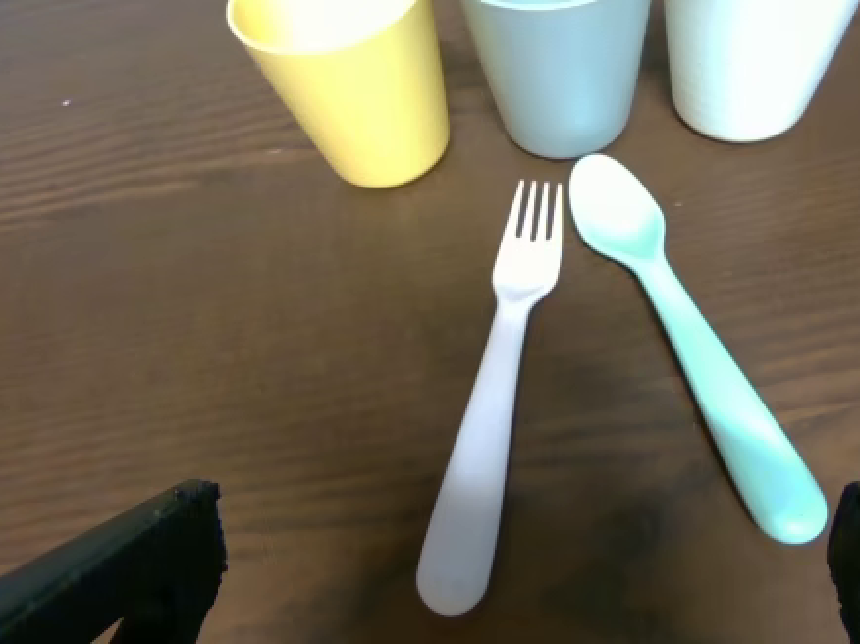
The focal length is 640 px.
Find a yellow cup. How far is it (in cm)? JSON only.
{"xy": [330, 14], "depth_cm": 26.8}
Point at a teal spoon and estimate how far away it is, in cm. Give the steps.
Position in the image: (619, 218)
Opposite edges: (582, 159), (812, 538)
Size in the image = √((812 - 582)² + (538 - 159)²) = 443 px
True size ≈ 16.5 cm
Depth = focal length × true size / size in the image = 640 × 16.5 / 443 = 23.8 cm
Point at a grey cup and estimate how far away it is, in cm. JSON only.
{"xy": [537, 52], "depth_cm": 22.8}
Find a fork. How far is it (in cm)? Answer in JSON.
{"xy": [458, 552], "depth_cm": 19.5}
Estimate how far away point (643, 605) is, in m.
0.18
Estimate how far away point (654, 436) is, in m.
0.21
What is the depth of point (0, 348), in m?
0.27
